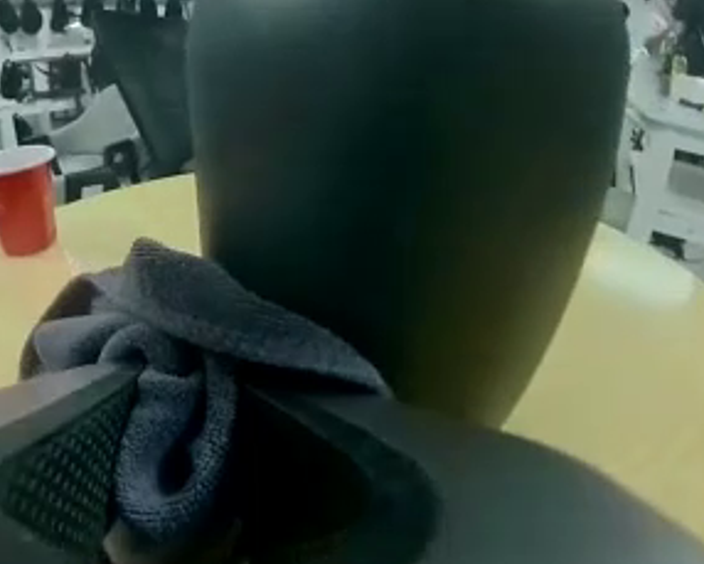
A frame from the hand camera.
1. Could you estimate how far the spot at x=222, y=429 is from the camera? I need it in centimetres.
9.3 cm
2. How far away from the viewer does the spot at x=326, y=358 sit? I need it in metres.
0.102 m
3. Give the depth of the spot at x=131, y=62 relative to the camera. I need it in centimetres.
69.3 cm
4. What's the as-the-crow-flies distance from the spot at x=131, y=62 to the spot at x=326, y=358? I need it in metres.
0.952 m
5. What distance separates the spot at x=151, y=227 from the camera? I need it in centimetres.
28.9 cm
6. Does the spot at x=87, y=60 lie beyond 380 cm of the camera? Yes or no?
no
